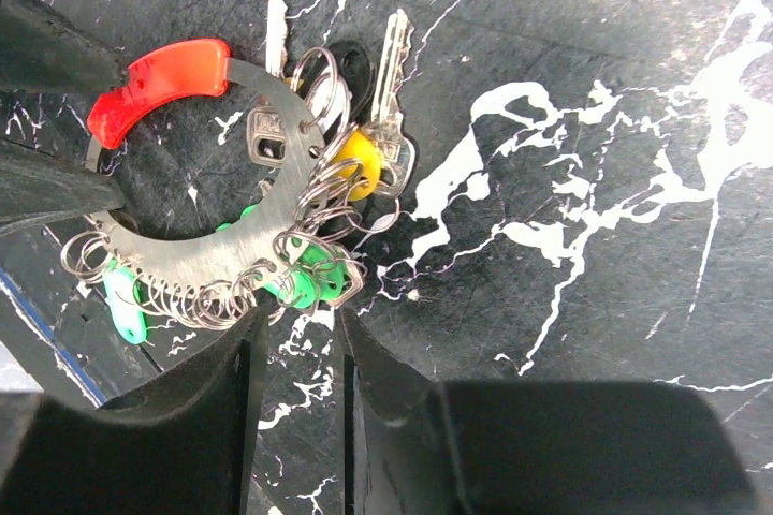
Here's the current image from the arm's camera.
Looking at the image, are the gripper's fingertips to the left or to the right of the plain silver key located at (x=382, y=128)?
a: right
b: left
b
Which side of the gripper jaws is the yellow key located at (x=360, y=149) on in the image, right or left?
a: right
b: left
a
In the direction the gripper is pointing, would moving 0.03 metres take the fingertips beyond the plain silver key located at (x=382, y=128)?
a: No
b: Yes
a
